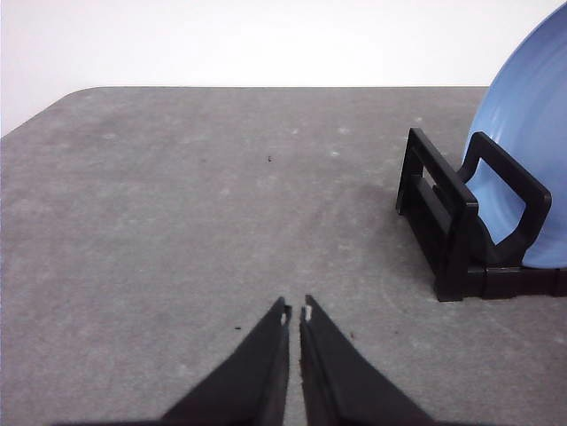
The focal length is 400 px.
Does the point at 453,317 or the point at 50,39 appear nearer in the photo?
the point at 453,317

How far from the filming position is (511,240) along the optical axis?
0.272m

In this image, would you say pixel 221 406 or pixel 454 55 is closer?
pixel 221 406

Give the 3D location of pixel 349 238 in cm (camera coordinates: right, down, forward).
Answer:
(4.6, 2.2, 33.8)

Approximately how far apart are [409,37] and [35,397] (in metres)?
0.663

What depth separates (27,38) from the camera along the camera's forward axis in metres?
0.653

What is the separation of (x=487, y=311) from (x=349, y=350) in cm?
21.6

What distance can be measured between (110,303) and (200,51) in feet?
1.675

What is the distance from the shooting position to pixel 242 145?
49.5 cm

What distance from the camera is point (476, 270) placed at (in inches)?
10.74

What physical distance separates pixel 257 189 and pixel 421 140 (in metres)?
0.167

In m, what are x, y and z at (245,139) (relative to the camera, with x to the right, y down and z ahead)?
(-0.062, -0.092, 0.511)

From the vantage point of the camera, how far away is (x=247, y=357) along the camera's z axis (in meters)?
0.087

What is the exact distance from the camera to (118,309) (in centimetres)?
27.1

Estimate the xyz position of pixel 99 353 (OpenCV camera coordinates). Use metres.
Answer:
(-0.116, 0.084, 0.242)

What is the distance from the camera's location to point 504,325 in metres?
0.260

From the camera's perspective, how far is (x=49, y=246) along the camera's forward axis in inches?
12.90

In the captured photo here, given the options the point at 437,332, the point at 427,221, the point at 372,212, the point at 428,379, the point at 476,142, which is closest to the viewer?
the point at 428,379

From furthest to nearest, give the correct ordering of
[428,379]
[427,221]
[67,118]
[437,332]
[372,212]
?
[67,118] > [372,212] > [427,221] > [437,332] > [428,379]

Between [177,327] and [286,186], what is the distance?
194 millimetres

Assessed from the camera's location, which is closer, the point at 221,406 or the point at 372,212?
the point at 221,406

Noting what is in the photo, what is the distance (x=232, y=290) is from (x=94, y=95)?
0.530 m

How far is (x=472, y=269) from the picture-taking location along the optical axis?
0.896ft
